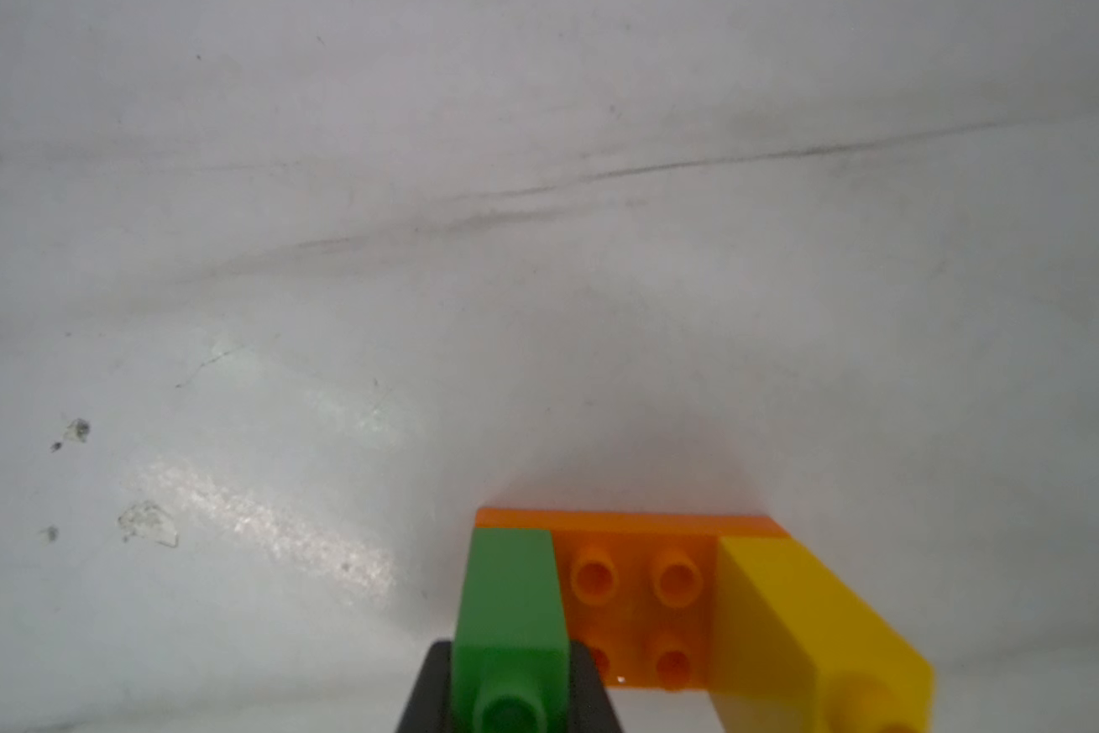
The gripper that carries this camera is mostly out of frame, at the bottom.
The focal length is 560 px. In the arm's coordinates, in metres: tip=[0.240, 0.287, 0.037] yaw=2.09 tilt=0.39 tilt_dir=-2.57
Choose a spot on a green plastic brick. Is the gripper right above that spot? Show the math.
Green plastic brick: pixel (510, 649)
Going straight down, the gripper lands at: (508, 686)
Offset right in the picture ~ 0.000 m
Offset up in the picture ~ 0.018 m
Picture right, in the arm's axes = (cos(yaw), sin(yaw)) = (cos(2.09), sin(2.09)) = (-0.496, 0.868)
Picture up, in the arm's axes = (-sin(yaw), cos(yaw)) = (-0.868, -0.496)
Move = offset right * picture right + offset up * picture up = 0.000 * (-0.496, 0.868) + 0.018 * (-0.868, -0.496) = (-0.016, -0.009) m
Goal = tip + move = (0.240, 0.287) + (-0.016, -0.009) = (0.224, 0.278) m
Distance to move = sqrt((-0.016)**2 + (-0.009)**2) = 0.018 m
Lined up (within 0.02 m)? 0.018 < 0.02, so yes
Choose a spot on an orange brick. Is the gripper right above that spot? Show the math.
Orange brick: pixel (633, 562)
Going straight down, the gripper lands at: (508, 686)
Offset right in the picture ~ 0.023 m
Offset up in the picture ~ 0.016 m
Picture right, in the arm's axes = (cos(yaw), sin(yaw)) = (cos(2.09), sin(2.09)) = (-0.496, 0.868)
Picture up, in the arm's axes = (-sin(yaw), cos(yaw)) = (-0.868, -0.496)
Move = offset right * picture right + offset up * picture up = 0.023 * (-0.496, 0.868) + 0.016 * (-0.868, -0.496) = (-0.025, 0.012) m
Goal = tip + move = (0.240, 0.287) + (-0.025, 0.012) = (0.215, 0.299) m
Distance to move = sqrt((-0.025)**2 + 0.012**2) = 0.028 m
Lined up (within 0.02 m)? 0.028 >= 0.02, so no
